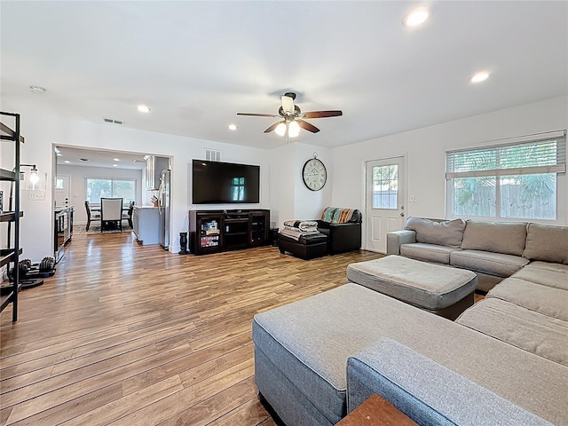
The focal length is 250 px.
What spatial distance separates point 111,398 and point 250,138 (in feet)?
15.2

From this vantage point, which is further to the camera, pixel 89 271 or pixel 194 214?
pixel 194 214

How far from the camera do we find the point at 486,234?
3.25 m

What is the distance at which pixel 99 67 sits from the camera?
2418 millimetres

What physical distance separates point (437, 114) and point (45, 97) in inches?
211

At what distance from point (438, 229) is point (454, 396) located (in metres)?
3.61

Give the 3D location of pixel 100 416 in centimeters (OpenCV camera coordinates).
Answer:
(-96, 106, 131)

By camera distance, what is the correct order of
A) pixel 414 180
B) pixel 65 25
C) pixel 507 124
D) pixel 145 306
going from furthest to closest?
1. pixel 414 180
2. pixel 507 124
3. pixel 145 306
4. pixel 65 25

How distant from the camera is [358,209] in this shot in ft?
18.1

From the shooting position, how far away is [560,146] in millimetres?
3186

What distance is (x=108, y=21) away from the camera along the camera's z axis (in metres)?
1.83

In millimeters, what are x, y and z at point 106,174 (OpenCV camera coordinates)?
(-7223, -1567, 10148)

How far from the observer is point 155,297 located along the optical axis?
2811mm

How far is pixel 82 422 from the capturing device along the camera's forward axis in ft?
4.19

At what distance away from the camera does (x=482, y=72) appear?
8.27ft

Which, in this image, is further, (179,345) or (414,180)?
(414,180)

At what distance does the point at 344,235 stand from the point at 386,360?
4428 millimetres

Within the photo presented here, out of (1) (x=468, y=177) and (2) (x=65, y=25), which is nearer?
(2) (x=65, y=25)

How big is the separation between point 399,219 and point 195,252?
160 inches

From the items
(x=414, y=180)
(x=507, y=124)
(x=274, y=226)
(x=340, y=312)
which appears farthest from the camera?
(x=274, y=226)

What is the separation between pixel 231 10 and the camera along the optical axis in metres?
1.71

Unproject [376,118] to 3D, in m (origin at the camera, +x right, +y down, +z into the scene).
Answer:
(1.45, -1.47, 3.90)

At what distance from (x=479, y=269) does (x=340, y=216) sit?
9.36 ft
